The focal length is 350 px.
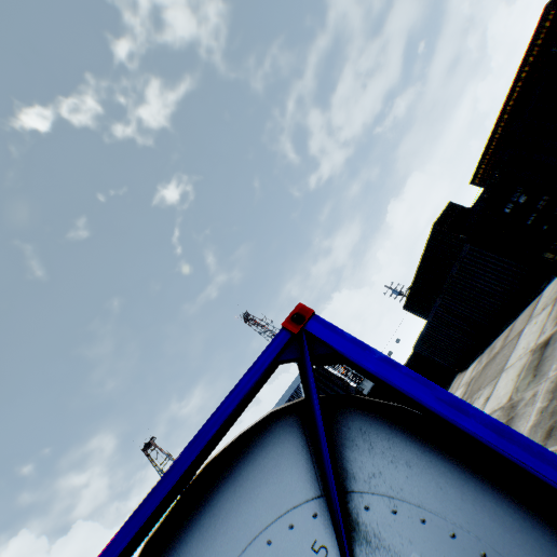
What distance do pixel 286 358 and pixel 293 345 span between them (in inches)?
4.0

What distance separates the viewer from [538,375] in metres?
8.09

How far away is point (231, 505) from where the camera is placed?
193 centimetres

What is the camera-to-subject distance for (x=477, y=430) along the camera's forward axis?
190cm

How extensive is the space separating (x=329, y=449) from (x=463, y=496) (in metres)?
0.72

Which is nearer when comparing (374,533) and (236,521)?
(374,533)

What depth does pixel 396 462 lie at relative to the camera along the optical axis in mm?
1968

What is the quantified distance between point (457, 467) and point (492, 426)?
31 cm

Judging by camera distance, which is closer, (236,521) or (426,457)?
(236,521)

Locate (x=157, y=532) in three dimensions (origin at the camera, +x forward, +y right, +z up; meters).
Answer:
(1.98, -0.74, -1.54)

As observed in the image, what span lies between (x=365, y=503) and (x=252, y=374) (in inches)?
37.3

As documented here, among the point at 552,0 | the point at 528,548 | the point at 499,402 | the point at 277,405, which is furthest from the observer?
the point at 552,0

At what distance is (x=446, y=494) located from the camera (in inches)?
72.6

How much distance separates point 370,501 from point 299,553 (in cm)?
45

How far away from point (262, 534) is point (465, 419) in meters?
1.27

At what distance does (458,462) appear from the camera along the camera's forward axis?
1975mm

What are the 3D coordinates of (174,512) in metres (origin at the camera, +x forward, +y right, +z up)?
(2.02, -0.64, -1.44)

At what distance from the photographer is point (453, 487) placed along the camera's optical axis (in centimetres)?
187

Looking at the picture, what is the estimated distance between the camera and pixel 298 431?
7.09 feet

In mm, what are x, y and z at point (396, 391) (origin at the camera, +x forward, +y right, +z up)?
(2140, 721, -703)

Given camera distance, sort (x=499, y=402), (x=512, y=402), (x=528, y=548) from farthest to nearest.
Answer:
(x=499, y=402), (x=512, y=402), (x=528, y=548)

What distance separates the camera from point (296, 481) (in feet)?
6.37

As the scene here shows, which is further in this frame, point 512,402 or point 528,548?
point 512,402
